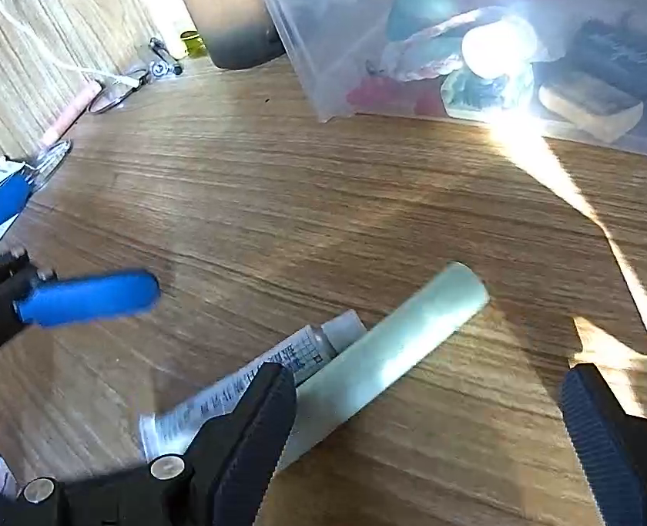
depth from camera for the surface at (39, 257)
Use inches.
11.0
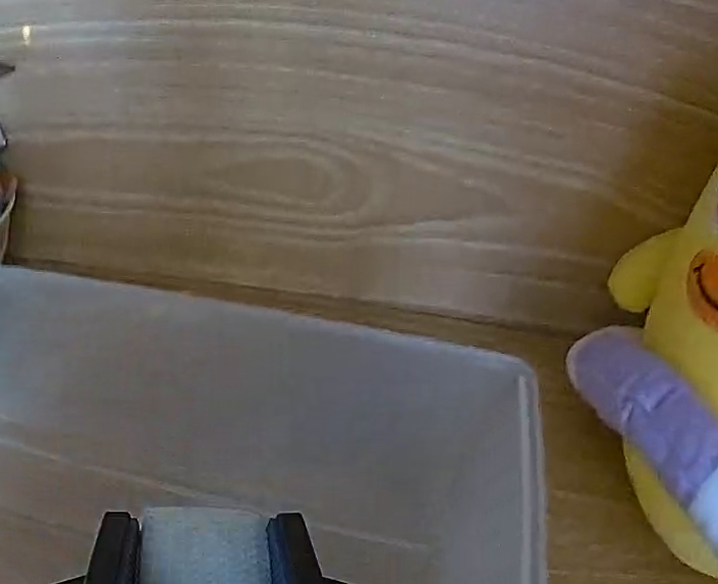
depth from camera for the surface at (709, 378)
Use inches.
6.7
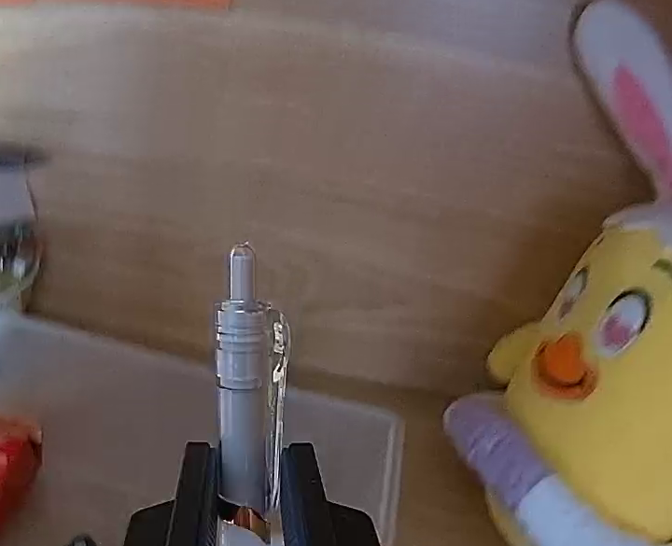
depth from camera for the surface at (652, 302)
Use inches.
8.1
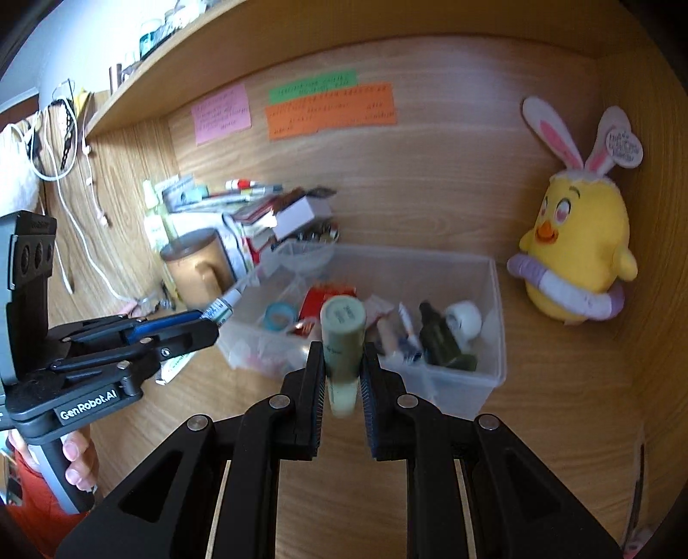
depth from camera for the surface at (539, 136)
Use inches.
9.2
